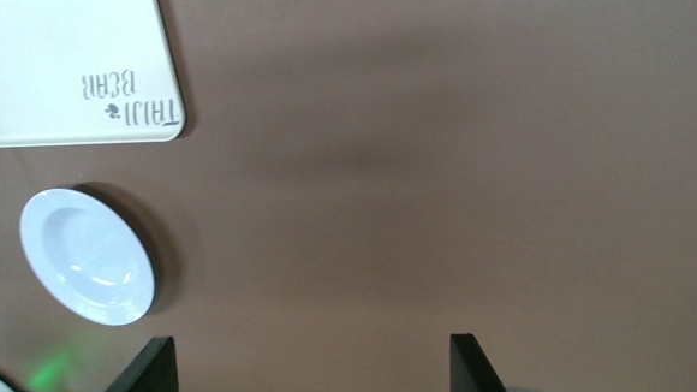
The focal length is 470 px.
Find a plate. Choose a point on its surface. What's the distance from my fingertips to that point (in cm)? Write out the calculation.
Where the fingertips would meet: at (314, 342), depth: about 16.4 cm
Plate: at (84, 254), depth: about 67.6 cm
Ahead = object depth - fingertip depth = 67.6 - 16.4 = 51.2 cm
Right of the fingertips: about -37.1 cm
Down from the fingertips: about 6.0 cm
Straight-line distance = sqrt(ahead^2 + right^2 + down^2) = sqrt(51.2^2 + (-37.1)^2 + 6.0^2) = 63.5 cm
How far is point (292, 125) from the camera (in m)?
0.505
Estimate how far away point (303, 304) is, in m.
0.599
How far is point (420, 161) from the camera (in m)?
0.477
